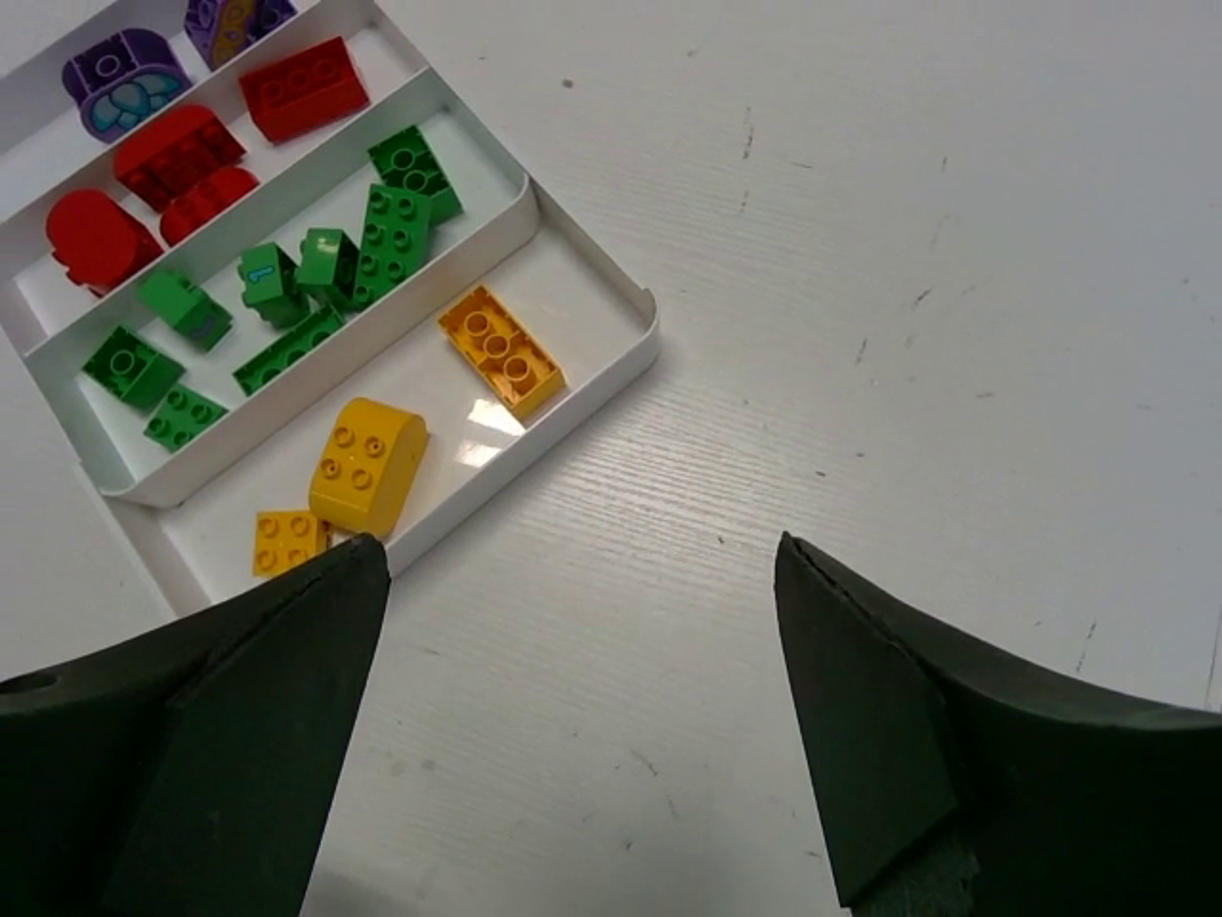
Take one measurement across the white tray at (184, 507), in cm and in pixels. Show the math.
Physical size ≈ 27.0 cm
Opposite edges: (68, 434), (466, 107)
Size in the image = √((466 − 68)² + (434 − 107)²) = 515 px
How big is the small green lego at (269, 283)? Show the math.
Physical size ≈ 4.3 cm
Opposite edges: (256, 246), (284, 327)
Size in the image = √((284 − 256)² + (327 − 246)²) = 86 px
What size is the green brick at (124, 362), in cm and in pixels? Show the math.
Physical size ≈ 4.0 cm
Opposite edges: (102, 346), (165, 393)
Size in the image = √((165 − 102)² + (393 − 346)²) = 79 px
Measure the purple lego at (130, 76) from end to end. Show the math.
Physical size ≈ 5.9 cm
Opposite edges: (80, 108), (171, 52)
Size in the image = √((171 − 80)² + (108 − 52)²) = 107 px
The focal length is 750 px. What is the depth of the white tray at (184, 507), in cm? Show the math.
Depth = focal length × physical size ÷ size in the image = 750 × 27.0 ÷ 515 = 39.3 cm
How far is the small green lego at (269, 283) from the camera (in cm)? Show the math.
Depth = focal length × physical size ÷ size in the image = 750 × 4.3 ÷ 86 = 37.5 cm
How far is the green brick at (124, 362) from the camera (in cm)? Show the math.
Depth = focal length × physical size ÷ size in the image = 750 × 4.0 ÷ 79 = 38.0 cm
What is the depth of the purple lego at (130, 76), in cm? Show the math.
Depth = focal length × physical size ÷ size in the image = 750 × 5.9 ÷ 107 = 41.4 cm
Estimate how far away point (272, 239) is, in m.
0.420
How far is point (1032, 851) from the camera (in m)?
0.063
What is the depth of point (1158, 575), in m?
0.347
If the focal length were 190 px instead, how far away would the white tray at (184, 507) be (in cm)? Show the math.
Depth = focal length × physical size ÷ size in the image = 190 × 27.0 ÷ 515 = 10.0 cm
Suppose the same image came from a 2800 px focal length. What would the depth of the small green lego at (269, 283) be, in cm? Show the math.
Depth = focal length × physical size ÷ size in the image = 2800 × 4.3 ÷ 86 = 140.0 cm
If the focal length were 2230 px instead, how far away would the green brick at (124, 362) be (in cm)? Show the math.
Depth = focal length × physical size ÷ size in the image = 2230 × 4.0 ÷ 79 = 112.9 cm
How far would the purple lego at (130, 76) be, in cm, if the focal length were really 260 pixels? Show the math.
Depth = focal length × physical size ÷ size in the image = 260 × 5.9 ÷ 107 = 14.3 cm
